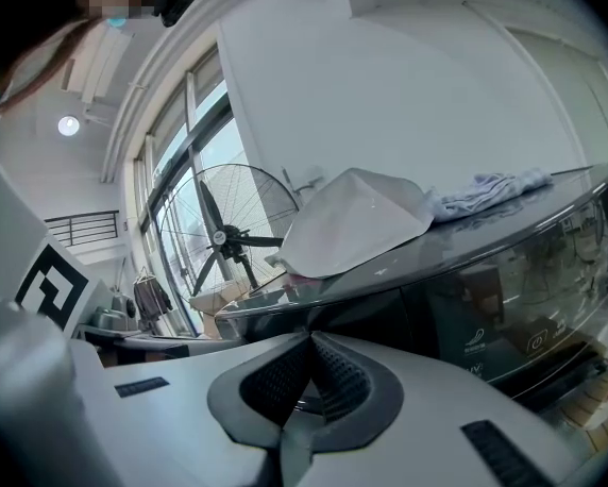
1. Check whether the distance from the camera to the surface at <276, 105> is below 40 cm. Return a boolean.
false
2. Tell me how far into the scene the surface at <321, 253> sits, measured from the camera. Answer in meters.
roughly 0.128 m
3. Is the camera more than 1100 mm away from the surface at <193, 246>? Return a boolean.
true
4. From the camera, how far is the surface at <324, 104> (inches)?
roughly 28.9 in
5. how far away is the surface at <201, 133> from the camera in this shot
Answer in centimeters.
roughly 144.8 cm
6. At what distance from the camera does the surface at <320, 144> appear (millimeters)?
roughly 779 mm
